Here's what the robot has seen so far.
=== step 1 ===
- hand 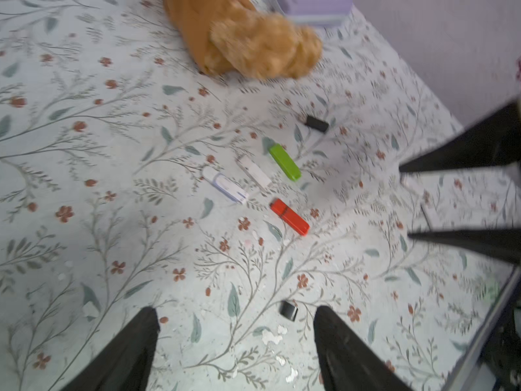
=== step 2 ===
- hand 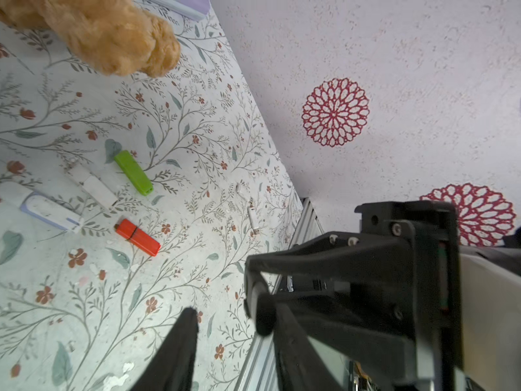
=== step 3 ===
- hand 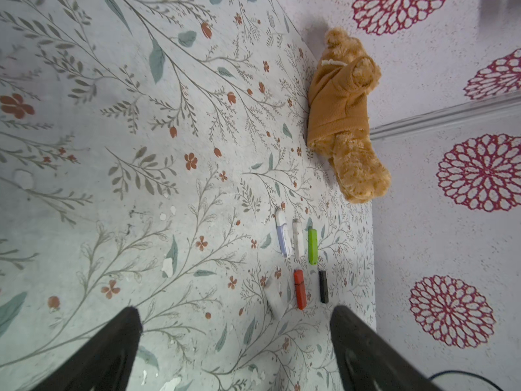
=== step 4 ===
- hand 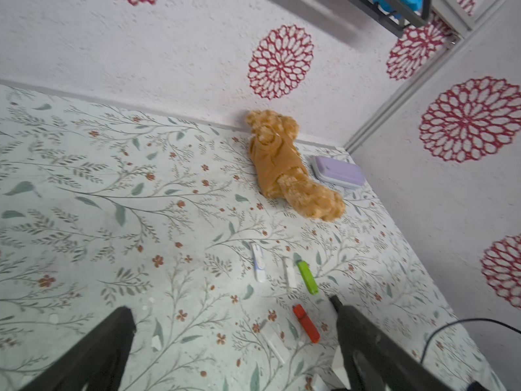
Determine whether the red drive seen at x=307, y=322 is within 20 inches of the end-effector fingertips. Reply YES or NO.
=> YES
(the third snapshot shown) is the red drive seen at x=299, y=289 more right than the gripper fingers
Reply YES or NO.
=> YES
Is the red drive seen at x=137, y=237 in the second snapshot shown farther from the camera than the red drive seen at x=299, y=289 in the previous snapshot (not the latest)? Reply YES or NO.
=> NO
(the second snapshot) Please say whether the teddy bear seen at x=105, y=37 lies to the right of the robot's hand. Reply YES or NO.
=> NO
